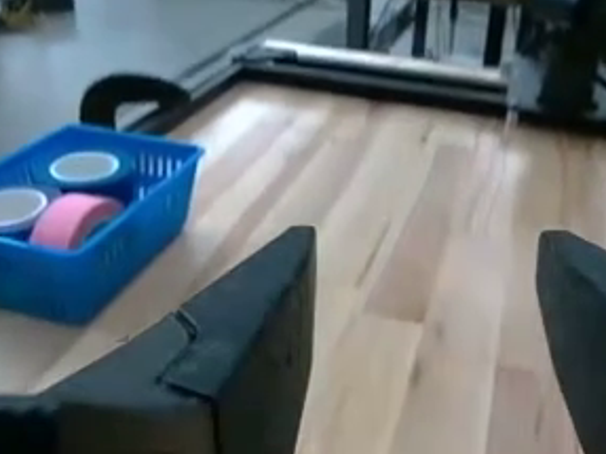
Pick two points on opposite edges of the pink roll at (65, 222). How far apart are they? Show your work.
Real size ≈ 4.2 cm
Endpoints: (39, 243), (100, 195)
Size in pixels = √((100 - 39)² + (243 - 195)²) = 78 px
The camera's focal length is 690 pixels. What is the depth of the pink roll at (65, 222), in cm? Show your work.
Distance = focal length × real size / size in pixels = 690 × 4.2 / 78 = 37.2 cm
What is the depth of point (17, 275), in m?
0.368
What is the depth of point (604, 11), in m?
0.667
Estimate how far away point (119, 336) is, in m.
0.378
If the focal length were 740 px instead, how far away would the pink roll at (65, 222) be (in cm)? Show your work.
Distance = focal length × real size / size in pixels = 740 × 4.2 / 78 = 39.8 cm
